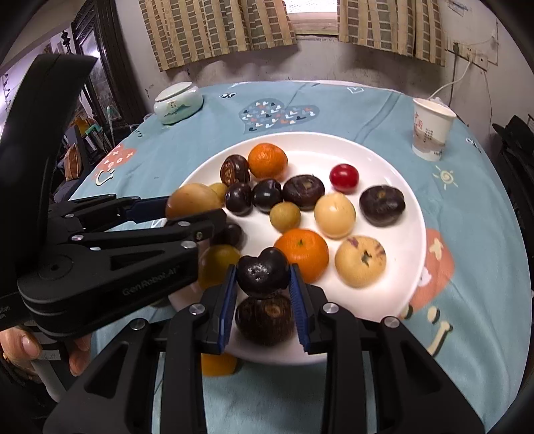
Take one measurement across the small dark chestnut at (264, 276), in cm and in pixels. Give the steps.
Physical size ~ 2.3 cm
Endpoints: (257, 256), (270, 294)
Size in pixels = sqrt((270 - 257)**2 + (294 - 256)**2) = 40 px
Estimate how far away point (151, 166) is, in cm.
33.4
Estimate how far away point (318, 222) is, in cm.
18.0
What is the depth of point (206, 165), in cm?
24.3
